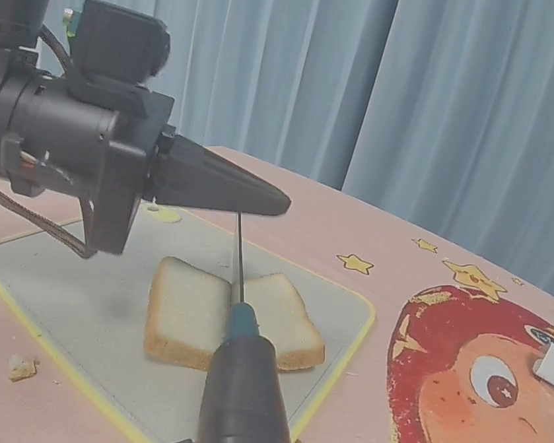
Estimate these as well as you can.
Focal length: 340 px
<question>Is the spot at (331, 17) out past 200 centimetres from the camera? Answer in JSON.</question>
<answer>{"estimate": false}</answer>
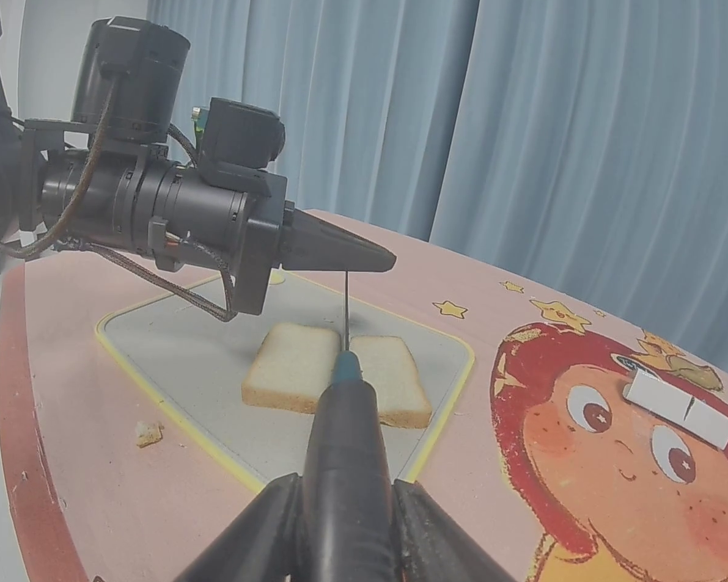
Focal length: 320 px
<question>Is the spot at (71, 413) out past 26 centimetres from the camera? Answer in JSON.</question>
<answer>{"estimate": false}</answer>
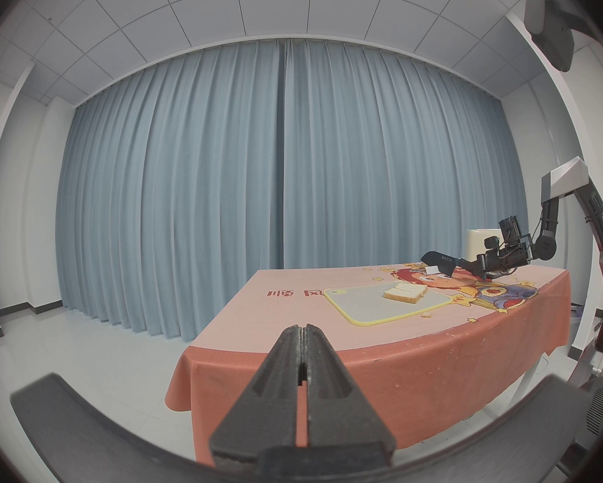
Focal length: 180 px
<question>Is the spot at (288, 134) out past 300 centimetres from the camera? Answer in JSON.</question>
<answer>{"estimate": false}</answer>
